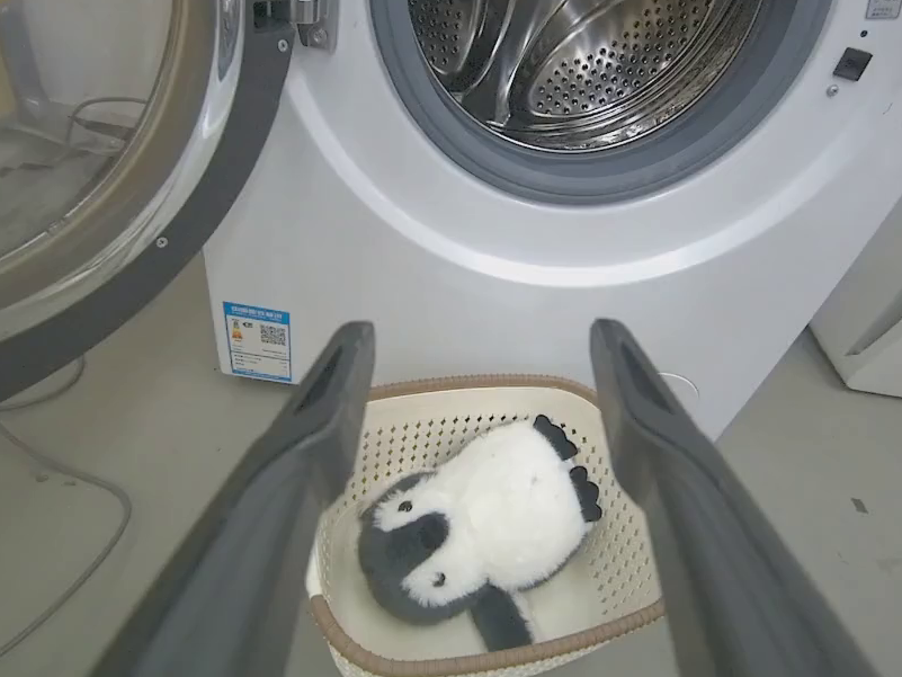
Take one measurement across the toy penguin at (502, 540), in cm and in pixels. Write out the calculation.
Actual size: about 21.0 cm
Opposite edges: (383, 605), (597, 490)
Size in the image = sqrt((597 - 383)^2 + (605 - 490)^2) = 243 px
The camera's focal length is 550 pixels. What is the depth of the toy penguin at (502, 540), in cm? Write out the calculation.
Depth = focal length * actual size / size in the image = 550 * 21.0 / 243 = 47.5 cm
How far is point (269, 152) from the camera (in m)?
0.458
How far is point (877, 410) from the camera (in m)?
0.868
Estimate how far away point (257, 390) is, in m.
0.664
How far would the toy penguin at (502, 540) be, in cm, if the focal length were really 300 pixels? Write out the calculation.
Depth = focal length * actual size / size in the image = 300 * 21.0 / 243 = 25.9 cm
